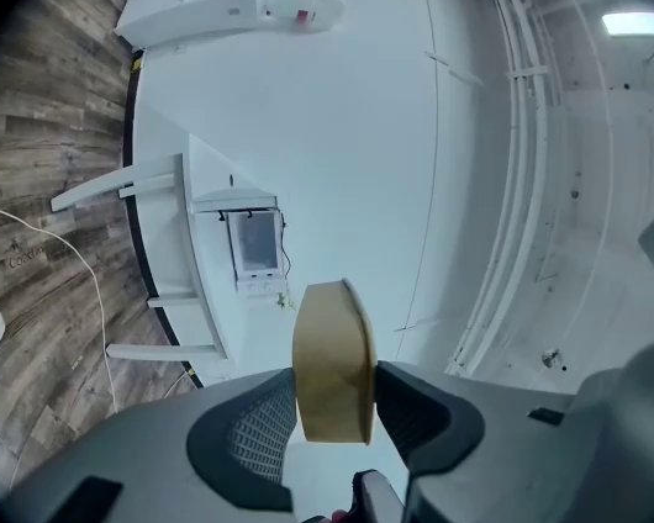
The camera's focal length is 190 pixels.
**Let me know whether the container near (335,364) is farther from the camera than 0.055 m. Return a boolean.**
True

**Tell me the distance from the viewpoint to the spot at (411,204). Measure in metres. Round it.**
Around 1.42 m.

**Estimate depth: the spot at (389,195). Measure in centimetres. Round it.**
Around 135 cm.

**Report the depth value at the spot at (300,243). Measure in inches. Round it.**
Around 52 in.

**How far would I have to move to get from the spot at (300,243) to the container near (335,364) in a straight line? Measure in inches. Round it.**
Around 49 in.

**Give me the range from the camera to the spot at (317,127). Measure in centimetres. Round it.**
Around 108 cm.

